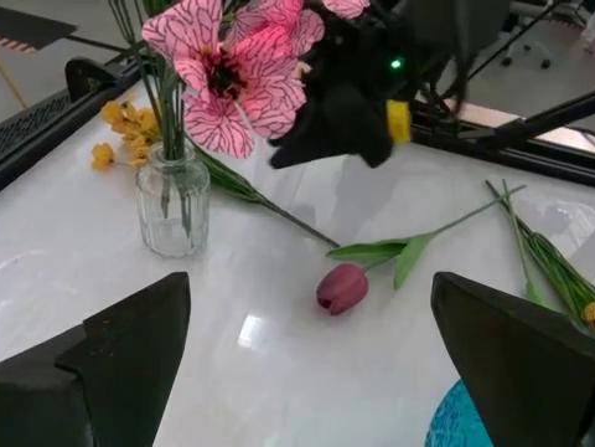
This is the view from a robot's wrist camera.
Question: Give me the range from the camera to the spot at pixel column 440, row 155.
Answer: Approx. 0.56 meters.

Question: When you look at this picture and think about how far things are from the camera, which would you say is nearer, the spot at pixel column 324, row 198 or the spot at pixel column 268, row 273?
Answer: The spot at pixel column 268, row 273.

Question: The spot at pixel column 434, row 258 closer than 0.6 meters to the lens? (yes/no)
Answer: Yes.

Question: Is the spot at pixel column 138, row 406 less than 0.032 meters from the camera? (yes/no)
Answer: No.

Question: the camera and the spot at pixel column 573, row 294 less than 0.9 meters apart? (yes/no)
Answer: Yes.

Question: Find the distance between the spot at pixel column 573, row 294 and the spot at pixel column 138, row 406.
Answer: Approx. 0.42 meters.

